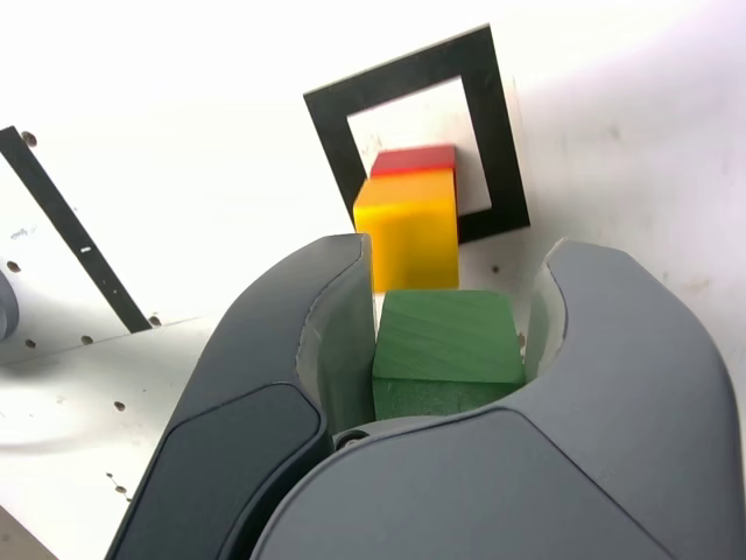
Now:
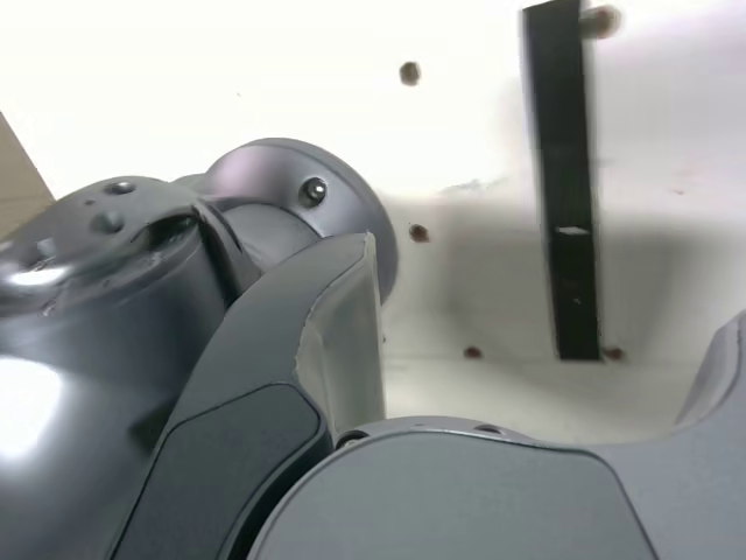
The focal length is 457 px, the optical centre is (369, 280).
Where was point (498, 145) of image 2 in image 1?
[21, 207]
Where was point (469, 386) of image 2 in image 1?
[100, 365]
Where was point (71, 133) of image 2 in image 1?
out of view
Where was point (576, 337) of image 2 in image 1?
[130, 315]
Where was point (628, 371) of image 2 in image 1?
[168, 330]
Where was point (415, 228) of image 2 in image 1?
[10, 263]
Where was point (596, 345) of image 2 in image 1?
[142, 317]
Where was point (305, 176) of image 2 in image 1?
out of view
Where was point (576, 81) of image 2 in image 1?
[36, 168]
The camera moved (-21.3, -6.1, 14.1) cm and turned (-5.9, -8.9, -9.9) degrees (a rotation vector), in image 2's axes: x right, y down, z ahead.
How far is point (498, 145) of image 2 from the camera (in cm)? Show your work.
In image 1: (21, 207)
Lens distortion: small
Without the rotation = (21, 207) rotated by (5.9, 8.9, 9.9) degrees = (134, 118)
Disparity in x = 134 − 498 = -364 px
Pixels from centre = 134 − 369 = -235 px
Depth = (focal length × move right − pixels from centre × move ahead) ÷ disparity = (457 × (-21.3) − (-235) × 14.1) ÷ (-364) = (-9734.1 − (-3313.5)) ÷ (-364) = -6420.6 ÷ (-364) = 17.6 cm
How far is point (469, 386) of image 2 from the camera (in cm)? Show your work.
In image 1: (100, 365)
Lens distortion: small
Without the rotation = (100, 365) rotated by (5.9, 8.9, 9.9) degrees = (184, 275)
Disparity in x = 184 − 469 = -285 px
Pixels from centre = 184 − 369 = -185 px
Depth = (focal length × move right − pixels from centre × move ahead) ÷ disparity = (457 × (-21.3) − (-185) × 14.1) ÷ (-285) = (-9734.1 − (-2608.5)) ÷ (-285) = -7125.6 ÷ (-285) = 25.0 cm
